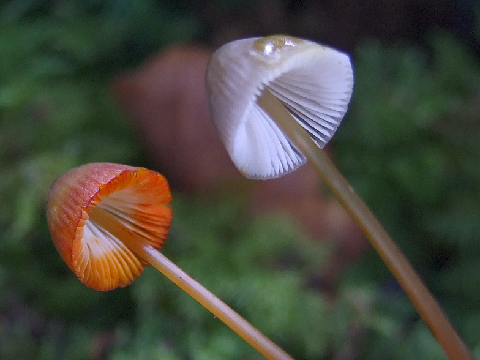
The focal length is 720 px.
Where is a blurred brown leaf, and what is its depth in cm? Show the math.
Pixel: (205, 153)
Edges: (124, 75), (359, 255)
Apparent span = sqrt((359 - 124)^2 + (255 - 75)^2) = 296 px
Physical span ≈ 3.6 cm
Depth = focal length * physical span / apparent span = 720 * 3.6 / 296 = 8.8 cm
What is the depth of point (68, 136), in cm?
8.6
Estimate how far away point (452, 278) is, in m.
0.083
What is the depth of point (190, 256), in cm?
7.8
